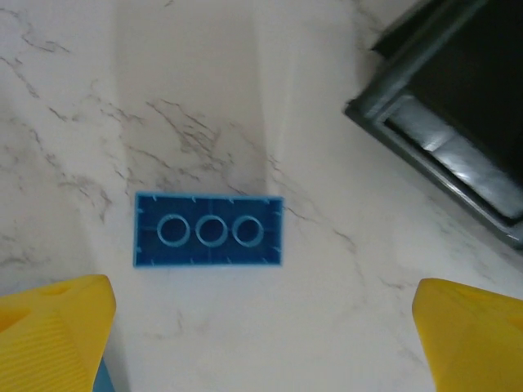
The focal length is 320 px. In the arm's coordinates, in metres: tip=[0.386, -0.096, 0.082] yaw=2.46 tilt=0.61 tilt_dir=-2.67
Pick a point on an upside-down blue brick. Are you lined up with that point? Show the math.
Upside-down blue brick: at (208, 230)
Where the gripper would land if lowered vertically: (236, 266)
Gap right in the picture ≈ -0.011 m
Gap up in the picture ≈ 0.015 m
Picture right, in the arm's axes = (cos(yaw), sin(yaw)) = (cos(2.46), sin(2.46)) = (-0.777, 0.630)
Picture up, in the arm's axes = (-sin(yaw), cos(yaw)) = (-0.630, -0.777)
Move = gap right * picture right + gap up * picture up = -0.011 * (-0.777, 0.630) + 0.015 * (-0.630, -0.777) = (-0.001, -0.019) m
Goal = tip + move = (0.386, -0.096) + (-0.001, -0.019) = (0.385, -0.115) m
Length of the move = sqrt((-0.001)^2 + (-0.019)^2) = 0.019 m
Lined up (within 0.02 m)? 0.019 < 0.02, so yes
